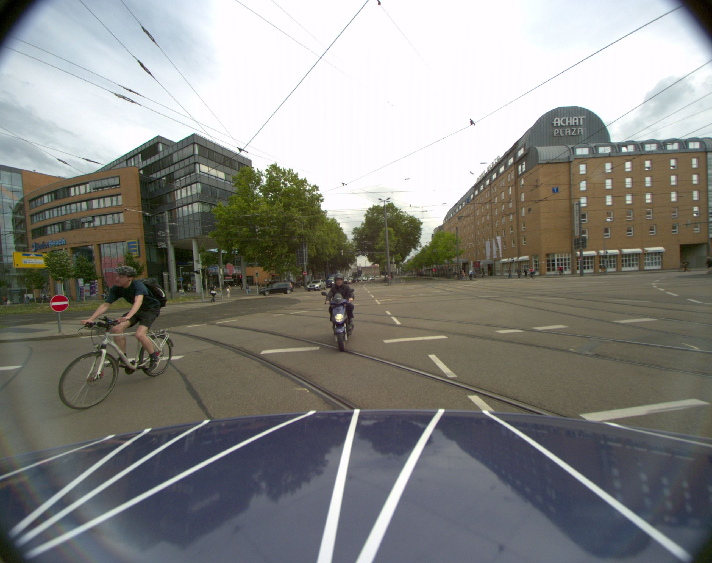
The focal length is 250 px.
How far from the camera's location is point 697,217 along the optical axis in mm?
43380

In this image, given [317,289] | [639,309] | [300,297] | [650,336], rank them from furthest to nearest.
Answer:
[317,289]
[300,297]
[639,309]
[650,336]

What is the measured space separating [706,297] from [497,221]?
2107 inches

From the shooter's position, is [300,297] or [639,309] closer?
[639,309]

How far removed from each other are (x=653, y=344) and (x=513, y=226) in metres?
55.2

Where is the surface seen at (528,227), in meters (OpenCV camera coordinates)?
(32.08, -10.62, 46.85)

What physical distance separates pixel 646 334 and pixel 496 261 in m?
61.6

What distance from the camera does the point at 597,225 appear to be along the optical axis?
43.0m

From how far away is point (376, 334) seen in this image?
25.2ft

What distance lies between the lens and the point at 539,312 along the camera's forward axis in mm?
9905

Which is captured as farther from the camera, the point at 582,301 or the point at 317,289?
the point at 317,289

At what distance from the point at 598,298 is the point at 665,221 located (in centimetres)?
5187

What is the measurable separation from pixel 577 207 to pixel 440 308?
46.9 meters

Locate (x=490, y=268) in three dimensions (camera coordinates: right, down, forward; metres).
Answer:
(32.60, -3.78, 61.17)

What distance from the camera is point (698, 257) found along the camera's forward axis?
44.5 m

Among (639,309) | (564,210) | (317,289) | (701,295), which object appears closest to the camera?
(639,309)

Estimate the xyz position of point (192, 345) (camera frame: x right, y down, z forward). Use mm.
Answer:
(-4838, 1797, 7361)

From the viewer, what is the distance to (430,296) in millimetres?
19293

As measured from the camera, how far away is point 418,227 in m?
65.4

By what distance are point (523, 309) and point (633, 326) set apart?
12.3 ft

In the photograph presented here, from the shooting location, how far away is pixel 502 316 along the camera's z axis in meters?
9.59

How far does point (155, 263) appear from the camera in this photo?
4851 cm

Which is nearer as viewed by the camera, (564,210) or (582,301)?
(582,301)
